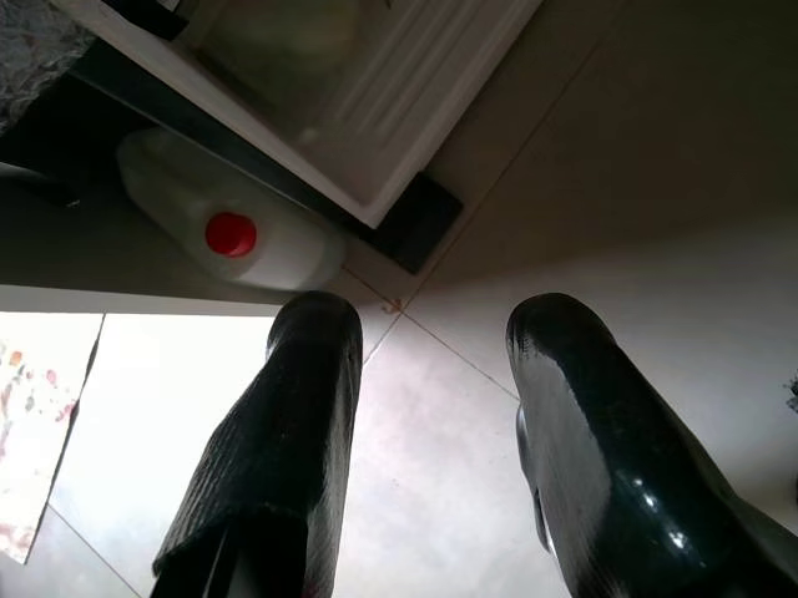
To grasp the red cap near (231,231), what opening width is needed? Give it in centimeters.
4.4
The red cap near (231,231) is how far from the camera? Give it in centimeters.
45.3
